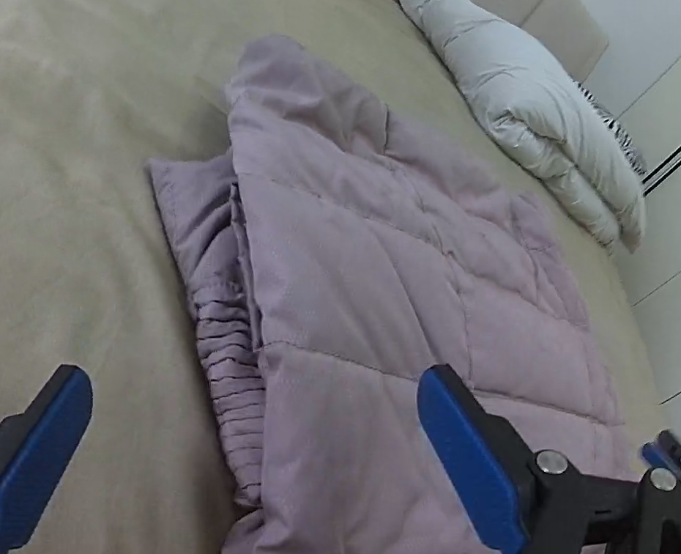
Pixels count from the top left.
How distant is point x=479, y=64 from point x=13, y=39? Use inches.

roughly 43.4 inches

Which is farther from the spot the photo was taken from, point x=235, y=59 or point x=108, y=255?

point x=235, y=59

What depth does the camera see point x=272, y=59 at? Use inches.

roughly 10.4 inches

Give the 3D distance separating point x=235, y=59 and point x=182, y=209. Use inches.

roughly 8.7 inches

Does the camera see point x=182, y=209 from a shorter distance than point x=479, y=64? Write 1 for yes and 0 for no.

1

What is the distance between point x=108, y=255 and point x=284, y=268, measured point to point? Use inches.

roughly 3.0 inches

